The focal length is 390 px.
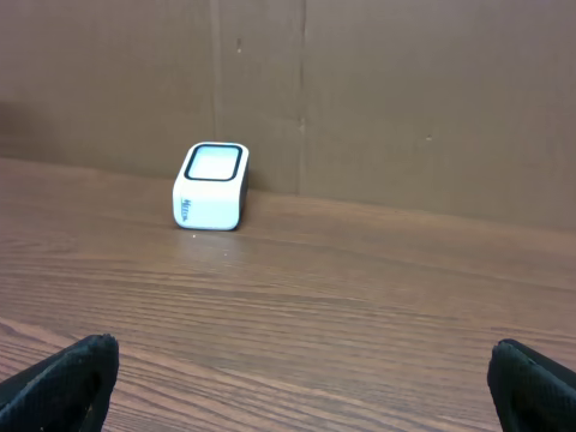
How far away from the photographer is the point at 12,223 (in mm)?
551

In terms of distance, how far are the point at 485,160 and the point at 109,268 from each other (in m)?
0.523

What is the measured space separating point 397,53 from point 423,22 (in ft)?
0.161

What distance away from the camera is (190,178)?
537 millimetres

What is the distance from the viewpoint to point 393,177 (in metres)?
0.606

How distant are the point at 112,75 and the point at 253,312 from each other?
519 mm

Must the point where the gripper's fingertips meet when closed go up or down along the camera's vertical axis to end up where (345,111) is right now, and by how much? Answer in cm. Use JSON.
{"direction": "up", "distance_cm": 19.3}

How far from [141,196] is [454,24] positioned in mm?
526

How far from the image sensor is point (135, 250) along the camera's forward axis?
49.3cm

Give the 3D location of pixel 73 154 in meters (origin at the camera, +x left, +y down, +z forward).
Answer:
(0.417, -0.121, 0.773)

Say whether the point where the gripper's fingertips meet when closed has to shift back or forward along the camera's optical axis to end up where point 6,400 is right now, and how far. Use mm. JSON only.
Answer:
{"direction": "back", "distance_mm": 30}

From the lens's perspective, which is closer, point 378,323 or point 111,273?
point 378,323

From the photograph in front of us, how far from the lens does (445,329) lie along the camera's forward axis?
367 mm

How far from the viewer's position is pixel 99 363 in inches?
3.56

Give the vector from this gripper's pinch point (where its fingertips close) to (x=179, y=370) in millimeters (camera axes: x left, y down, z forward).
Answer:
(92, 92, 228)

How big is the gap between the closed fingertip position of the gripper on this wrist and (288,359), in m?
0.254

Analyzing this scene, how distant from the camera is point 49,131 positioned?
0.769 m

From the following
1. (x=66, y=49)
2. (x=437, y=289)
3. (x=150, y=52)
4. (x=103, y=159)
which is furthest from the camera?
(x=103, y=159)

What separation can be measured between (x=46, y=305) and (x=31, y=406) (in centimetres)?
38.2

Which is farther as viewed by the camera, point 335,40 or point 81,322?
point 335,40

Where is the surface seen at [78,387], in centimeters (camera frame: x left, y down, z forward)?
(4.4, 3.6, 8.3)

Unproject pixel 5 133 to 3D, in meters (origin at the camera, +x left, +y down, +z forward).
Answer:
(0.570, -0.166, 0.804)

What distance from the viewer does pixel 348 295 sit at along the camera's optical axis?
0.415 meters

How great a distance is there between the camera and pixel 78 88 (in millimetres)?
708

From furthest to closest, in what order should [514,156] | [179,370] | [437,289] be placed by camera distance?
[514,156]
[437,289]
[179,370]

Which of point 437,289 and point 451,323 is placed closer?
point 451,323

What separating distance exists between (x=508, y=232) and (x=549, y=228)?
0.237ft
